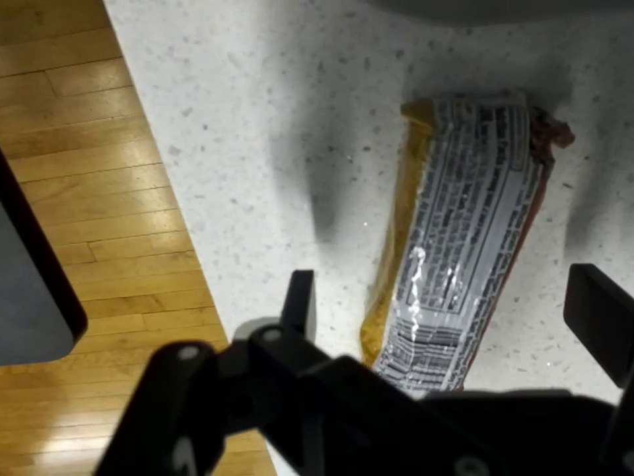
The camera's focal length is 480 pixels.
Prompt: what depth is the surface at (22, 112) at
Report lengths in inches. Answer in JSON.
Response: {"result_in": 44.5}

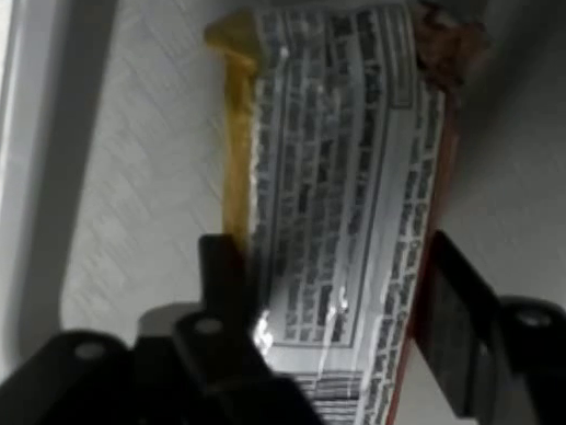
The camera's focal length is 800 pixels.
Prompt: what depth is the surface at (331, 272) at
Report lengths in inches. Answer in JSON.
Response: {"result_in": 5.9}

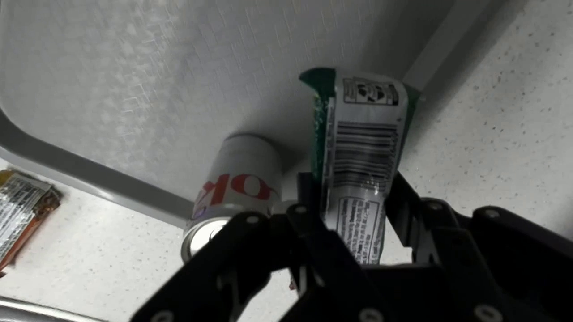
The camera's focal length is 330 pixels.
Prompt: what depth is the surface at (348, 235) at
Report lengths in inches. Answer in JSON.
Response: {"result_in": 6.1}

